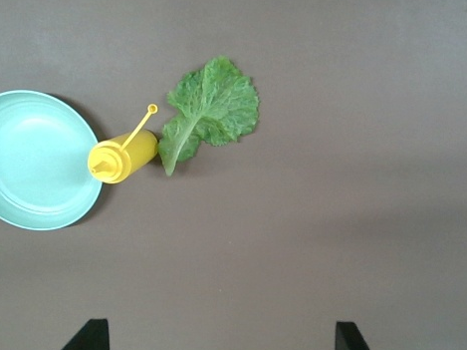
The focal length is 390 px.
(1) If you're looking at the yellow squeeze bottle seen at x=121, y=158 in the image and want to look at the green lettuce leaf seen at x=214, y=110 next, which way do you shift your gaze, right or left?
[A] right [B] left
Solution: [A] right
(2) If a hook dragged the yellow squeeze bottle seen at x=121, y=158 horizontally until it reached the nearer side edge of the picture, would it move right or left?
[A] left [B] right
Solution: [A] left
